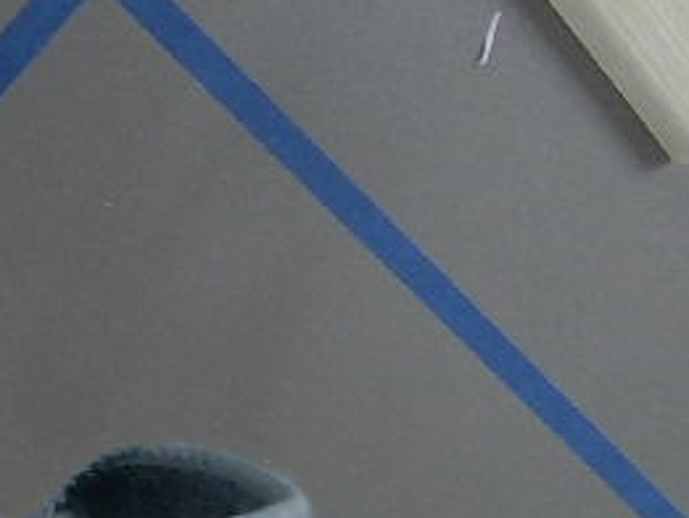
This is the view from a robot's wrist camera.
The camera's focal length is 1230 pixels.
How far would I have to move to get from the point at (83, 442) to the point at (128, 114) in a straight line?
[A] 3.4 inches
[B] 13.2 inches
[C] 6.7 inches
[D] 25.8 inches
[A]
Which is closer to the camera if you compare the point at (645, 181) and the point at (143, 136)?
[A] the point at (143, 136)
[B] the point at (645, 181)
[A]
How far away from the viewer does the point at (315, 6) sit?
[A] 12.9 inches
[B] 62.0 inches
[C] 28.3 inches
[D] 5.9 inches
[A]
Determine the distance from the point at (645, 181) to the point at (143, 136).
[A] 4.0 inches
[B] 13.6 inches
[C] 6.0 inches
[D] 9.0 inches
[C]
